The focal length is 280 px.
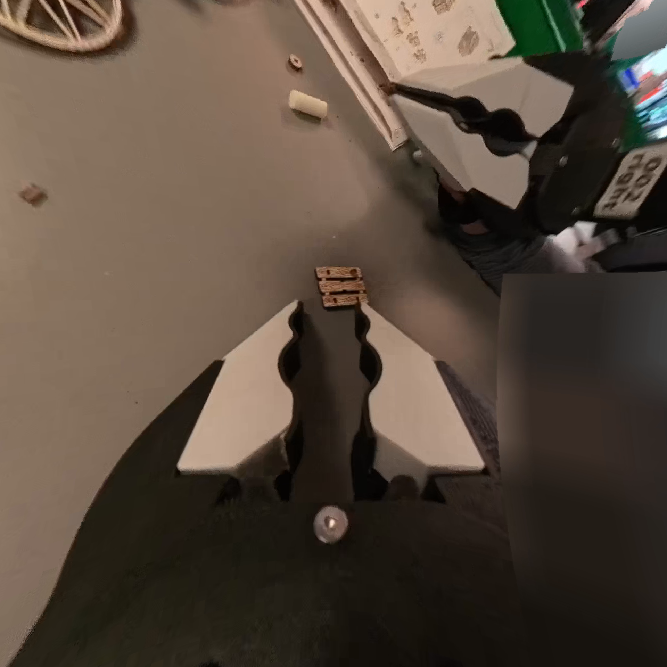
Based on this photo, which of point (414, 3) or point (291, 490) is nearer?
point (291, 490)

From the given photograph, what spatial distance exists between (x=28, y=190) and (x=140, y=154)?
0.151ft

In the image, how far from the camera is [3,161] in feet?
0.336

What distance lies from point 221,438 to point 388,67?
1.003 feet

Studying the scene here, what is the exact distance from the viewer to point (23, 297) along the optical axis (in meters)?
0.098

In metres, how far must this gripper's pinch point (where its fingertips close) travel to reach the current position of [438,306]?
0.120

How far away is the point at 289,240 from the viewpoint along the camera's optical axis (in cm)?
16.5

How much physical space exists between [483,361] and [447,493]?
22.2 centimetres

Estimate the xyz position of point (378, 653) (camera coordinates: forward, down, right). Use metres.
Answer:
(0.037, 0.043, 0.006)

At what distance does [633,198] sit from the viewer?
16.8 cm

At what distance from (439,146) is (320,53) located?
0.517 ft

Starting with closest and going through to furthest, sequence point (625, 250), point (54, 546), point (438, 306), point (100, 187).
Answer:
1. point (54, 546)
2. point (100, 187)
3. point (438, 306)
4. point (625, 250)

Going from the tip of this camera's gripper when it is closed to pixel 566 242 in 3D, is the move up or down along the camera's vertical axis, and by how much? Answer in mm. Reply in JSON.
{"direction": "up", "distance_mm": 137}

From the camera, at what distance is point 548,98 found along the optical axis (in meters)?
0.148

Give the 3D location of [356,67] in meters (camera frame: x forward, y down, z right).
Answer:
(0.226, -0.214, 0.019)

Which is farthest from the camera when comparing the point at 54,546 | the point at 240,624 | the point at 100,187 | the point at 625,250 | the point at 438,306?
the point at 625,250

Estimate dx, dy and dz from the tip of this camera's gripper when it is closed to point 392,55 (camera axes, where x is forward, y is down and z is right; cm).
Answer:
(11.9, -25.5, 5.7)

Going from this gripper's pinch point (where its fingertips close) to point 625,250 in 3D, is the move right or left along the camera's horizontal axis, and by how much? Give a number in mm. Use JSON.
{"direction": "right", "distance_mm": 933}

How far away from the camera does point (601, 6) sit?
8.776ft

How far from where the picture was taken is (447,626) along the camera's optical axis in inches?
1.56

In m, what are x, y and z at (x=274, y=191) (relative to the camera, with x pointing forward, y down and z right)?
(0.167, -0.085, -0.035)

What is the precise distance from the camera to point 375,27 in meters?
0.265

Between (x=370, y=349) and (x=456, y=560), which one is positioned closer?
(x=456, y=560)

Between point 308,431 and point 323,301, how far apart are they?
0.074m

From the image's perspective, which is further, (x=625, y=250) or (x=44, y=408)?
(x=625, y=250)

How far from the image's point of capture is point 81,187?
0.114 m

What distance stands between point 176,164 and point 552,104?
0.655 ft
